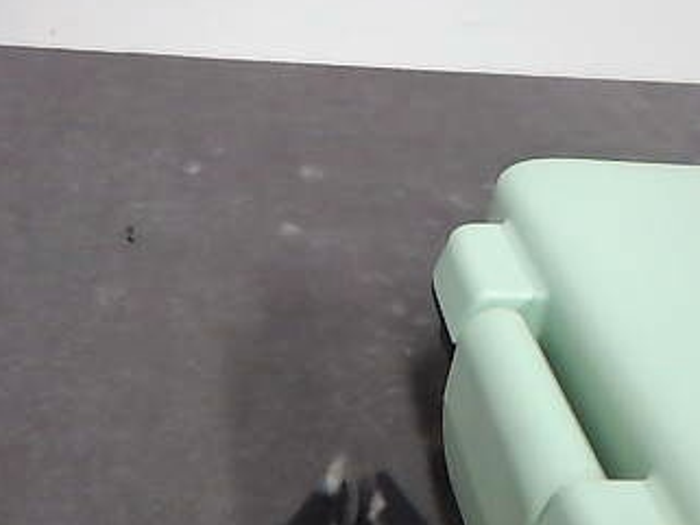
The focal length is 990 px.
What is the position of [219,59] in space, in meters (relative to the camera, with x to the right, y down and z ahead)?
(-0.093, -0.145, 0.710)

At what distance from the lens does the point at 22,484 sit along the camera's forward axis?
0.312 metres

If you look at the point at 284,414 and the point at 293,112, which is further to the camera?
the point at 293,112

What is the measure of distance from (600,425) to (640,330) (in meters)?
0.030

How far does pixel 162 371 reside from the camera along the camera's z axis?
1.218ft

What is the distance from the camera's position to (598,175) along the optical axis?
345 millimetres

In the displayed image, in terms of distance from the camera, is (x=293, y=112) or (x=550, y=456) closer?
(x=550, y=456)

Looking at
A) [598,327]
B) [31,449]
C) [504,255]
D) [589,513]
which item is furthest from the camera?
[31,449]

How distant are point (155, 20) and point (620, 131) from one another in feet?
1.075

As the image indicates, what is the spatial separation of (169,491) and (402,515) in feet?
0.737

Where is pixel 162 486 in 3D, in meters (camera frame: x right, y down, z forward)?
(-0.060, 0.072, 0.317)

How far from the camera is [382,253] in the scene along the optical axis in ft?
1.552

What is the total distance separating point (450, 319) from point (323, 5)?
453mm

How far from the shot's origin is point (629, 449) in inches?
8.95

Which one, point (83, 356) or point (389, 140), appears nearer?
point (83, 356)

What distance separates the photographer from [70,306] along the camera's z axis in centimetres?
40.5

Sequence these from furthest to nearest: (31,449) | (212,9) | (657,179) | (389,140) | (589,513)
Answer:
1. (212,9)
2. (389,140)
3. (657,179)
4. (31,449)
5. (589,513)

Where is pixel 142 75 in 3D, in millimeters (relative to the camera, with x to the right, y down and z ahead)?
(-139, -126, 665)

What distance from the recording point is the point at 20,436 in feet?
1.085

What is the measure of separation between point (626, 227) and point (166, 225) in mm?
242

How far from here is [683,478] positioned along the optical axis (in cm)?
21.0

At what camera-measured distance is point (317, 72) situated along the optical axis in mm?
705

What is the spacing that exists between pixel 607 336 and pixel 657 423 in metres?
0.037
